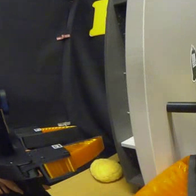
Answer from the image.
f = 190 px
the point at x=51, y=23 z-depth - 1.231 metres.
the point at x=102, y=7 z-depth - 1.101 metres.
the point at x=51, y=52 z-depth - 1.245 metres.
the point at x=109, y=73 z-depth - 0.564 metres.
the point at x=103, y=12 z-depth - 1.095 metres.
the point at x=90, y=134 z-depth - 1.245 metres.
